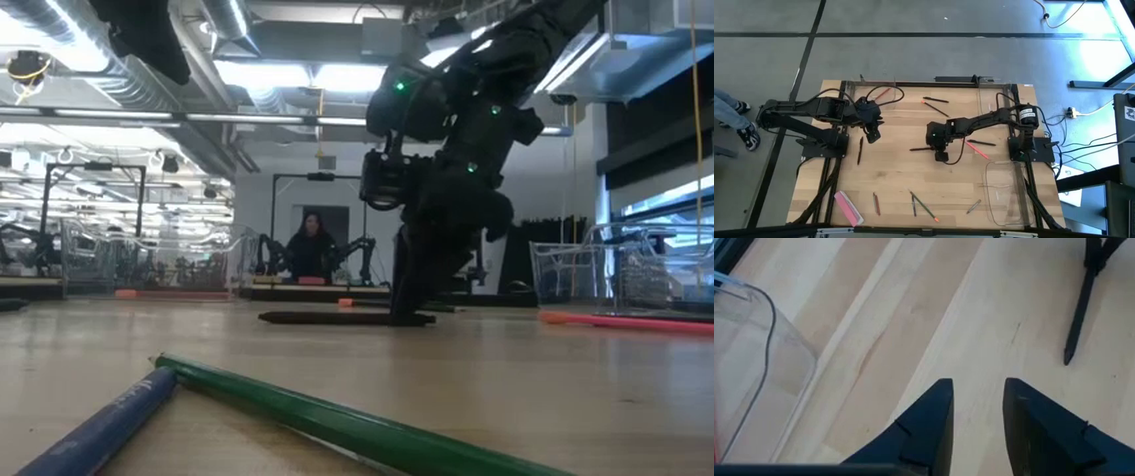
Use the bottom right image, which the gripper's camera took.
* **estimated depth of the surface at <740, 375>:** 37.3 cm
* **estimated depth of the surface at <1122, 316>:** 34.6 cm
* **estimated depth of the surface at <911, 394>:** 34.9 cm
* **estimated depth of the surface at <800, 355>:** 37.2 cm
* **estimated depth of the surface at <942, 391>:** 9.7 cm
